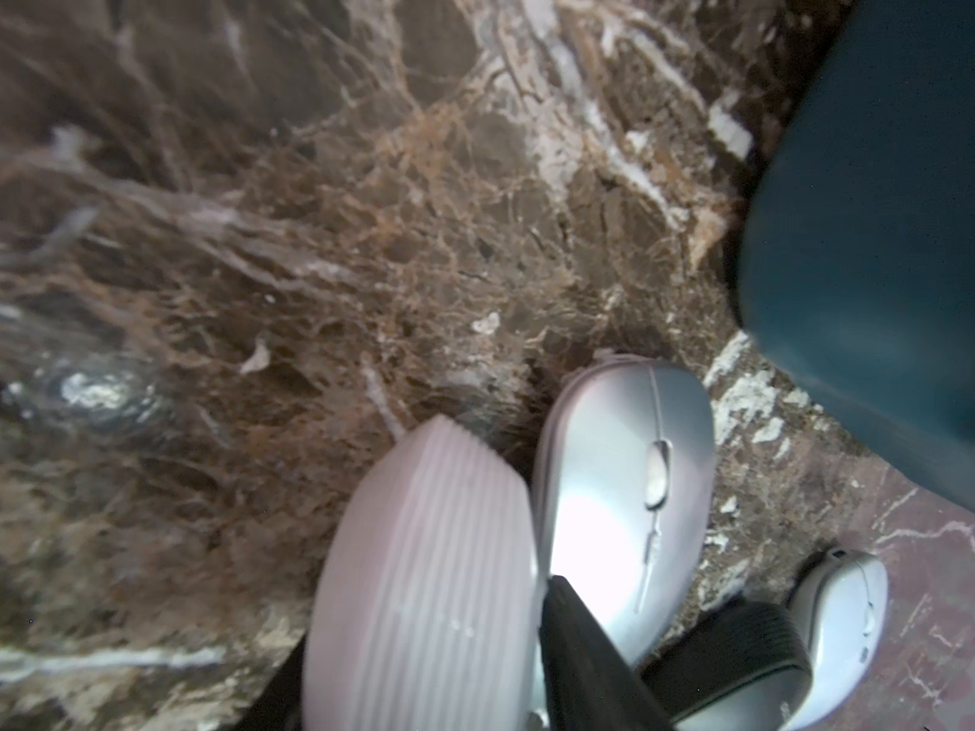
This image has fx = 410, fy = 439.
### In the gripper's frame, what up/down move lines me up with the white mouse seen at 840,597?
down 8.9 centimeters

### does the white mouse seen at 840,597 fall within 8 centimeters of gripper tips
nope

